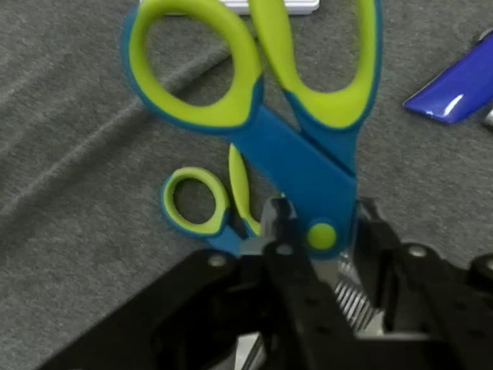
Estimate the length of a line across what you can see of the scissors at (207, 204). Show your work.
Actual span ~ 3.8 cm
Opposite edges: (192, 236), (219, 180)
Span in the image = sqrt((219 - 192)**2 + (236 - 180)**2) = 62 px
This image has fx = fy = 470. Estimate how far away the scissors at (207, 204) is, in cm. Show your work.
Distance from the camera = focal length * actual span / span in the image = 470 * 3.8 / 62 = 28.8 cm
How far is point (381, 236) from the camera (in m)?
0.139
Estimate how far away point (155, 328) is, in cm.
9.4
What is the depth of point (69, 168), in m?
0.303
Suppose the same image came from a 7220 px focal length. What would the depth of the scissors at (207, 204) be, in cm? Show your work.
Distance from the camera = focal length * actual span / span in the image = 7220 * 3.8 / 62 = 442.5 cm
